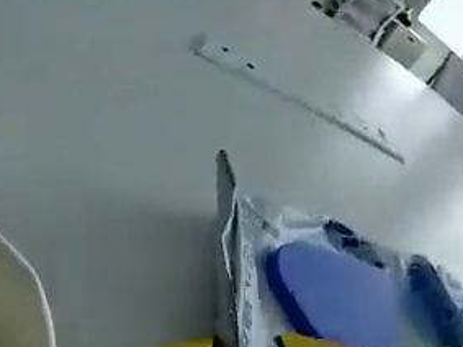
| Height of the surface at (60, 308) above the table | 0.0 cm |
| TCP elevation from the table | 4.0 cm |
